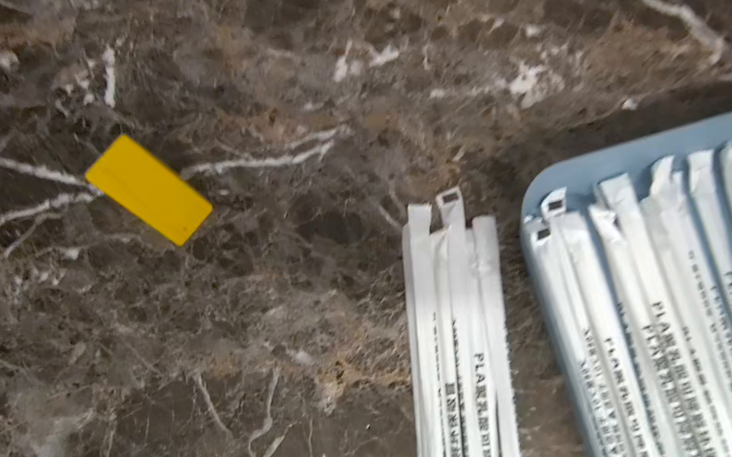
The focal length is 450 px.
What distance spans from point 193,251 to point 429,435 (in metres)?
0.167

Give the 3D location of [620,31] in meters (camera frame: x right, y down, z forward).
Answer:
(0.163, -0.117, 0.276)

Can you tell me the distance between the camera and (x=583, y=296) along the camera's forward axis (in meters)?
0.231

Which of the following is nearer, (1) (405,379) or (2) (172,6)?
(1) (405,379)

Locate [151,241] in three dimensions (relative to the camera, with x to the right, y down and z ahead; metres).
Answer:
(-0.124, 0.008, 0.282)

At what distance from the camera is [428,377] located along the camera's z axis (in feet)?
0.759

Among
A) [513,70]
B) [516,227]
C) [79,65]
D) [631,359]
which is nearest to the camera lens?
[631,359]

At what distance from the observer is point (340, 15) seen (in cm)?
30.4

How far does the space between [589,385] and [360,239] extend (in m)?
0.144

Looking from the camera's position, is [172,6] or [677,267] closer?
[677,267]

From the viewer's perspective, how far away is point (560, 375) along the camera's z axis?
231 millimetres

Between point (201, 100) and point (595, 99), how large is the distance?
0.246 metres

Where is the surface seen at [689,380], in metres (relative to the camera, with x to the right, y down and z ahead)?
(0.167, 0.074, 0.211)

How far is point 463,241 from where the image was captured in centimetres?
25.0

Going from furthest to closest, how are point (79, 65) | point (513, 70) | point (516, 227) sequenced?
point (79, 65) > point (513, 70) > point (516, 227)

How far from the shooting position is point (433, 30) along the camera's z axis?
0.293 metres

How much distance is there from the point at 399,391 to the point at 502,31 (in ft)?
0.715

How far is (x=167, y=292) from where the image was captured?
273 mm

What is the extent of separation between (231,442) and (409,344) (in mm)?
107

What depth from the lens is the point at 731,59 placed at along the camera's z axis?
262 millimetres

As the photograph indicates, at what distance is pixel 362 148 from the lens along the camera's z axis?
0.279 m

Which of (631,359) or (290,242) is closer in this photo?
(631,359)

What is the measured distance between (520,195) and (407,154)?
0.235 ft
